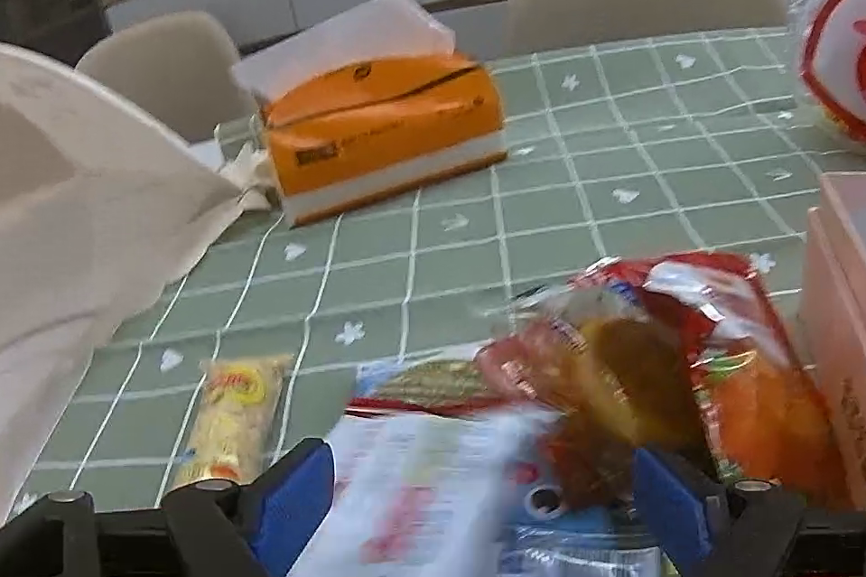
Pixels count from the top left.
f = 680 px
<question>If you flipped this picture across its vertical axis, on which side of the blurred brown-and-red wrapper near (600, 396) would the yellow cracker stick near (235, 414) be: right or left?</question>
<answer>Right</answer>
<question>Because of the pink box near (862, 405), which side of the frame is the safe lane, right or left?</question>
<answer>Left</answer>
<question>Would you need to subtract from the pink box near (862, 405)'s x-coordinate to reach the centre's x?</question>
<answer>Yes</answer>
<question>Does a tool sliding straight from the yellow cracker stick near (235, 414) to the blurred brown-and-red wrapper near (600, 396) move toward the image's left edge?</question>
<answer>No</answer>
